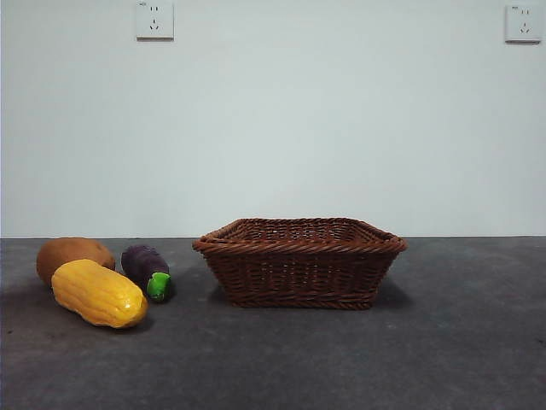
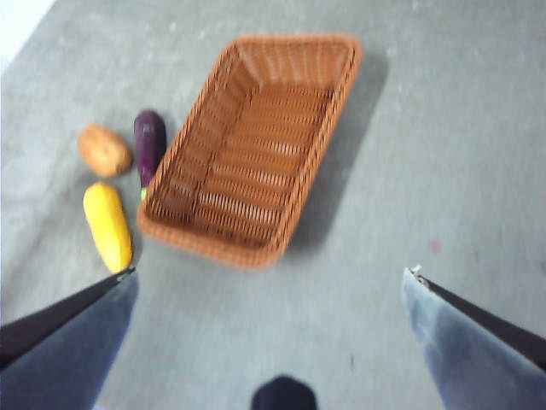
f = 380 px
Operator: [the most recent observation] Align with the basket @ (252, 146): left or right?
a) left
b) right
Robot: a
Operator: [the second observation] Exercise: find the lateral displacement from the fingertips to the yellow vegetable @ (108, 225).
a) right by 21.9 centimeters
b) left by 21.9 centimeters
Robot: b
